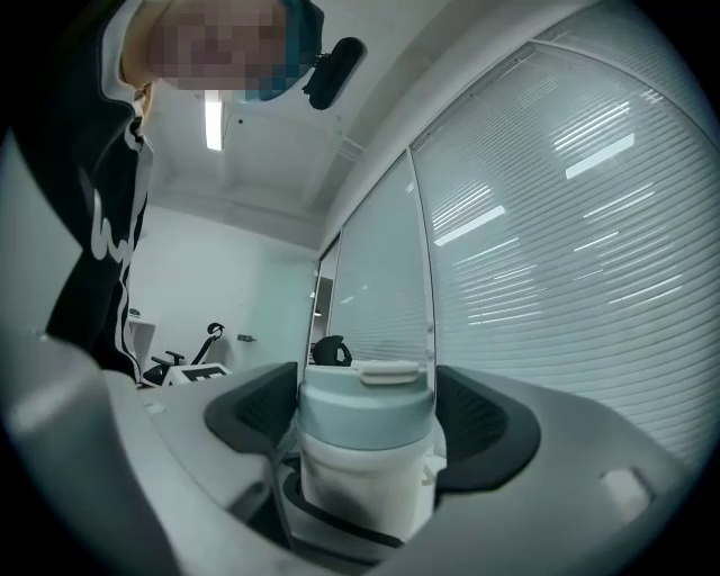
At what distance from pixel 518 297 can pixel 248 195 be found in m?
3.574

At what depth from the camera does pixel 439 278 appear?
2.056ft

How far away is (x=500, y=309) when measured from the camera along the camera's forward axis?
1.337 feet

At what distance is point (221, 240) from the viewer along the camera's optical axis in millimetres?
2059

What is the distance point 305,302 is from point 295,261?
66.6cm

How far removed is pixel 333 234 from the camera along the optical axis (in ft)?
7.163

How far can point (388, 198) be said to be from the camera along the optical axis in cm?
113.0

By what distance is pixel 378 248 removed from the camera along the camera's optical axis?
1.101m

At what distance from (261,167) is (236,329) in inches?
98.88

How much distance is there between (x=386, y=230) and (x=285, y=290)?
6.168ft

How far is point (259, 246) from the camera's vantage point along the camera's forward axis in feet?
7.683

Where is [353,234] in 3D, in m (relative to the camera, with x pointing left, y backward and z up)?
(0.086, -1.562, 0.460)

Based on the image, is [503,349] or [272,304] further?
[272,304]

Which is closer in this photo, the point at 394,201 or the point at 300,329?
the point at 394,201

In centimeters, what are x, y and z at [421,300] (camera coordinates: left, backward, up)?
(-23.8, -67.2, -7.2)

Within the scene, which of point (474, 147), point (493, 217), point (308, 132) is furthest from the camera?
point (308, 132)

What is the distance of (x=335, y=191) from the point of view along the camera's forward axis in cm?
279.2

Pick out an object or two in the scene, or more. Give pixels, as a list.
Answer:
- pale teal lid (366, 411)
- cream flip cap (388, 369)
